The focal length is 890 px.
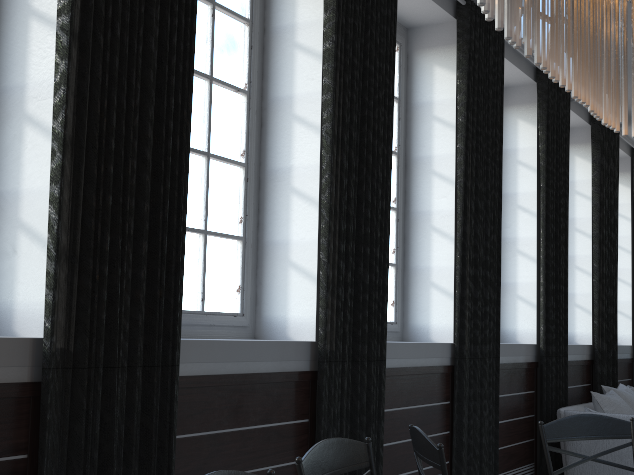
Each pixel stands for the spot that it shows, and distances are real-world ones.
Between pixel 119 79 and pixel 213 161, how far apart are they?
1.11m

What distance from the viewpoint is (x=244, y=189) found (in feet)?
13.6

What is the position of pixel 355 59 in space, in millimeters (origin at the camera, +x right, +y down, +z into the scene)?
(183, -842, 4214)

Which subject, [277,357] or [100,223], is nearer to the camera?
[100,223]

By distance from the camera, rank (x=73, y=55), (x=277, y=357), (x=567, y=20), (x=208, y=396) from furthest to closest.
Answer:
(x=277, y=357)
(x=208, y=396)
(x=73, y=55)
(x=567, y=20)

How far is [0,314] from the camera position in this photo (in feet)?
9.22

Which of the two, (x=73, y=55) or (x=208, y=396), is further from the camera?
(x=208, y=396)

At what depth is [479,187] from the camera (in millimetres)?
5470

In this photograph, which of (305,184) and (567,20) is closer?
(567,20)

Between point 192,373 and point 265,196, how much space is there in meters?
1.20

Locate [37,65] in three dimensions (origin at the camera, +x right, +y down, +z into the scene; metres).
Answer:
(-0.89, -0.55, 2.84)

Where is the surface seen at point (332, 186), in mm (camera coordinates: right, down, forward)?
(70, -230, 4013)

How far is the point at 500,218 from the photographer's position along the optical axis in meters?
5.78

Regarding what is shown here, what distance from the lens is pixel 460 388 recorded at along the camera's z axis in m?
5.21

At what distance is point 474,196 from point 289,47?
5.76 feet

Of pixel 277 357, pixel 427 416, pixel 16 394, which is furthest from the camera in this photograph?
pixel 427 416

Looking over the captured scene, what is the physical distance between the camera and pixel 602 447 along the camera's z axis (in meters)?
5.84

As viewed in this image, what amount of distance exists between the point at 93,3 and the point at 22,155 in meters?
0.53

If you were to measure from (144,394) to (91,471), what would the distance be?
329 millimetres

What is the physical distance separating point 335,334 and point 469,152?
1.88 metres

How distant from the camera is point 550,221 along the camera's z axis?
21.6ft

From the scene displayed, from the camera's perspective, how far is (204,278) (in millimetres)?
3861

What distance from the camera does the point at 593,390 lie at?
7.85 m
